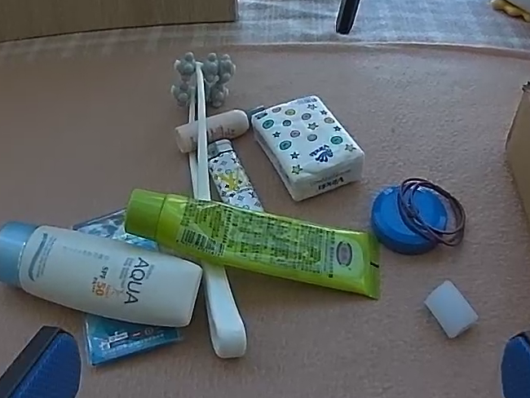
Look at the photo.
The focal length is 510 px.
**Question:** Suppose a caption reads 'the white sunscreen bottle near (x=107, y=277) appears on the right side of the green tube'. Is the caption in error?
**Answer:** Yes

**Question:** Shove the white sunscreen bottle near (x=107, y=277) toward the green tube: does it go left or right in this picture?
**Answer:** Right

